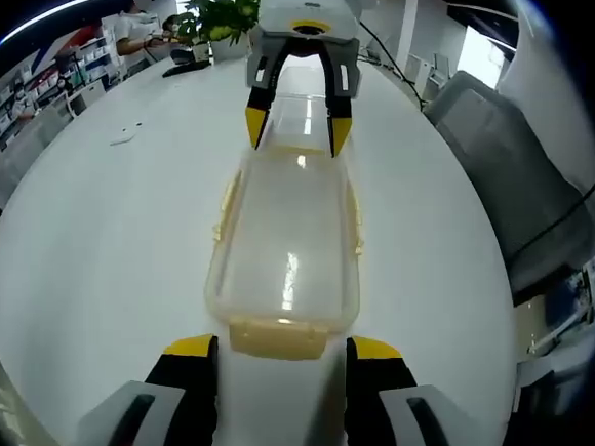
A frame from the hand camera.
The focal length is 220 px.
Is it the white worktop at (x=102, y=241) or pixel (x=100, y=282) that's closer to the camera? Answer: Pixel (x=100, y=282)
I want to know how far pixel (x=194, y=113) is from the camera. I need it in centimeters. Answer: 31.0 cm
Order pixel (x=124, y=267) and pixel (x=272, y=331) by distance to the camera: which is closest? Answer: Pixel (x=272, y=331)
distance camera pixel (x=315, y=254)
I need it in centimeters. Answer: 17.1 cm
